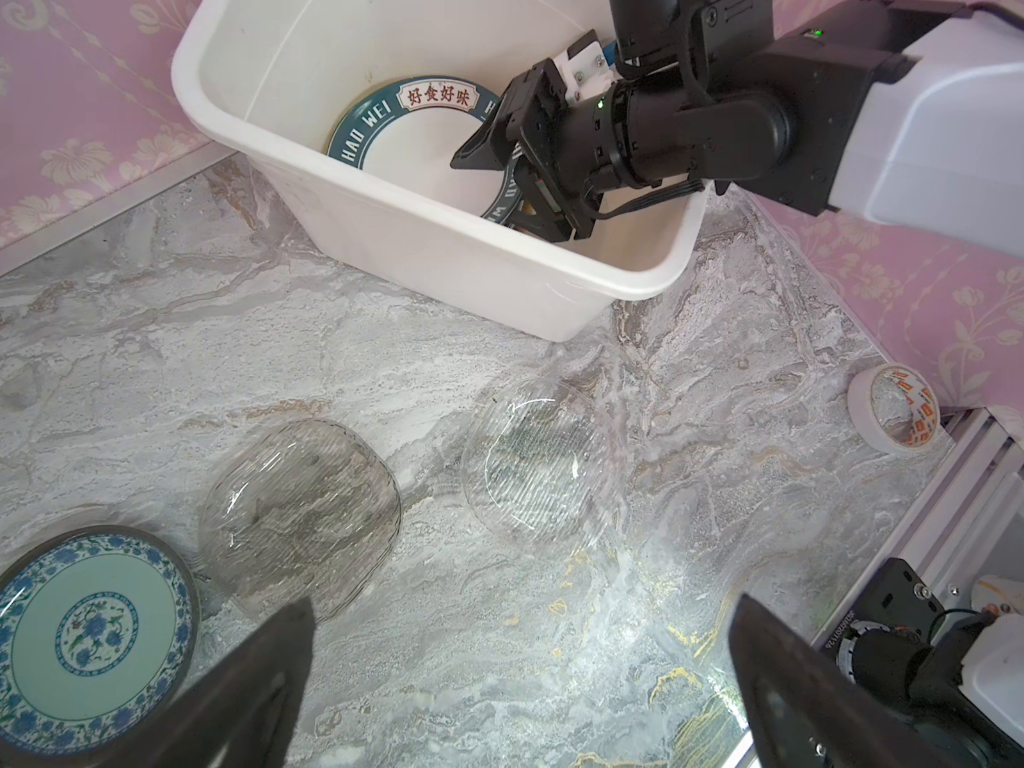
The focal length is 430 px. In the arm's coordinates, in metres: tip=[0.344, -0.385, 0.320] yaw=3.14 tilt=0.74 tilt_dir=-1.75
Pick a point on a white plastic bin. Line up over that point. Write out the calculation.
White plastic bin: at (377, 199)
Going straight down, the gripper lands at: (461, 530)
Gap right in the image ≈ -0.060 m
Gap up in the image ≈ 0.183 m
Image right, in the arm's axes = (cos(yaw), sin(yaw)) = (cos(3.14), sin(3.14)) = (-1.000, 0.002)
Image up, in the arm's axes = (-sin(yaw), cos(yaw)) = (-0.002, -1.000)
Move = gap right · image right + gap up · image up = -0.060 · (-1.000, 0.002) + 0.183 · (-0.002, -1.000) = (0.060, -0.183) m
New position = tip + move = (0.344, -0.385) + (0.060, -0.183) = (0.404, -0.568) m
Distance to move = √(0.060² + (-0.183)²) = 0.193 m
Lined up before moving (within 0.02 m)? 0.193 ≥ 0.02, so no
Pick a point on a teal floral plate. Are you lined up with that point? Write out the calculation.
Teal floral plate: at (79, 632)
Going straight down, the gripper lands at: (461, 530)
Gap right in the image ≈ -0.284 m
Gap up in the image ≈ -0.064 m
Image right, in the arm's axes = (cos(yaw), sin(yaw)) = (cos(3.14), sin(3.14)) = (-1.000, 0.002)
Image up, in the arm's axes = (-sin(yaw), cos(yaw)) = (-0.002, -1.000)
Move = gap right · image right + gap up · image up = -0.284 · (-1.000, 0.002) + (-0.064) · (-0.002, -1.000) = (0.284, 0.063) m
New position = tip + move = (0.344, -0.385) + (0.284, 0.063) = (0.628, -0.322) m
Distance to move = √(0.284² + 0.063²) = 0.291 m
Lined up (within 0.02 m)? 0.291 ≥ 0.02, so no
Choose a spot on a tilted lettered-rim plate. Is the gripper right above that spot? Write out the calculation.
Tilted lettered-rim plate: at (403, 139)
Going straight down, the gripper lands at: (461, 530)
Gap right in the image ≈ -0.068 m
Gap up in the image ≈ 0.337 m
Image right, in the arm's axes = (cos(yaw), sin(yaw)) = (cos(3.14), sin(3.14)) = (-1.000, 0.002)
Image up, in the arm's axes = (-sin(yaw), cos(yaw)) = (-0.002, -1.000)
Move = gap right · image right + gap up · image up = -0.068 · (-1.000, 0.002) + 0.337 · (-0.002, -1.000) = (0.067, -0.337) m
New position = tip + move = (0.344, -0.385) + (0.067, -0.337) = (0.411, -0.722) m
Distance to move = √(0.067² + (-0.337)²) = 0.344 m
Lined up (within 0.02 m)? 0.344 ≥ 0.02, so no
